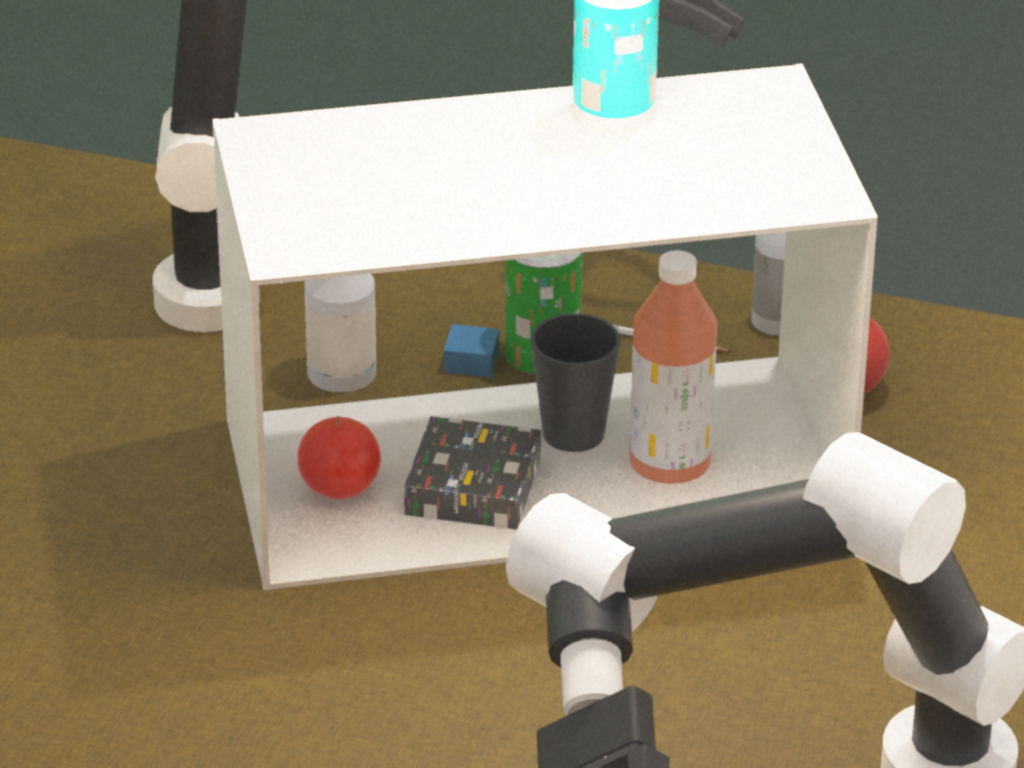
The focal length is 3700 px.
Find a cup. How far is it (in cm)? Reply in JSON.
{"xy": [574, 378], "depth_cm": 306.9}
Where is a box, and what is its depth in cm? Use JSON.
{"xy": [472, 472], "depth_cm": 305.0}
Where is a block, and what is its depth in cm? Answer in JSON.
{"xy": [471, 350], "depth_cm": 321.3}
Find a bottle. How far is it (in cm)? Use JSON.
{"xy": [341, 332], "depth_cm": 316.5}
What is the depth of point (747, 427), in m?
3.156
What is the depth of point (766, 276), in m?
3.245
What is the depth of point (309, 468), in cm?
304.0
